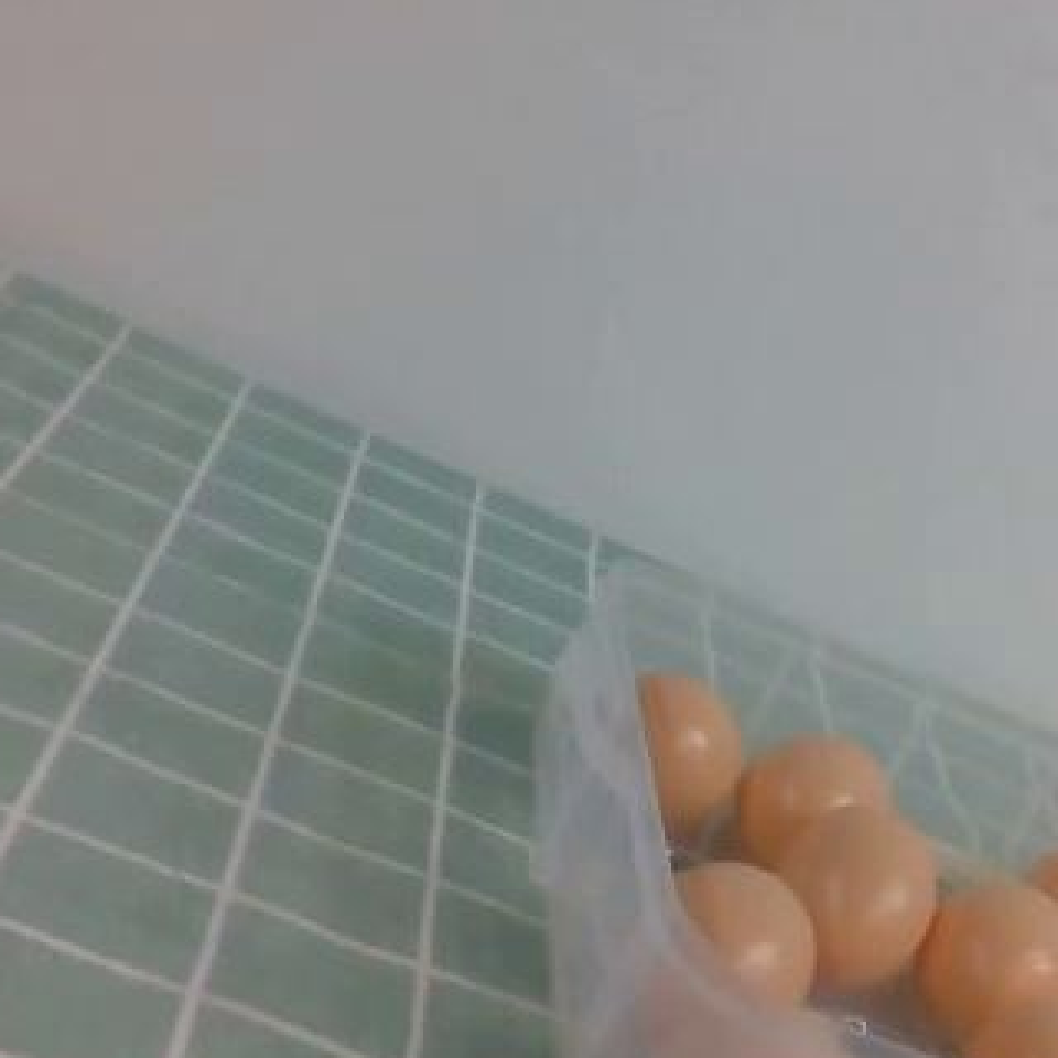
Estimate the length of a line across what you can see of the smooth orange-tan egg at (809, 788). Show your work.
Physical size: about 4.2 cm
Endpoints: (739, 823), (872, 757)
Size in the image = sqrt((872 - 739)^2 + (823 - 757)^2) = 148 px
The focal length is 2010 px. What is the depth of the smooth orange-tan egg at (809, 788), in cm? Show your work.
Depth = focal length * physical size / size in the image = 2010 * 4.2 / 148 = 57.0 cm
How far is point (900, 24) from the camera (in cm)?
72.1
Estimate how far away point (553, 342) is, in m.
0.769
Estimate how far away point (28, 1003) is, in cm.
38.4
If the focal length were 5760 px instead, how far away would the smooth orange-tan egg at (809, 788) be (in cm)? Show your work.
Depth = focal length * physical size / size in the image = 5760 * 4.2 / 148 = 163.5 cm
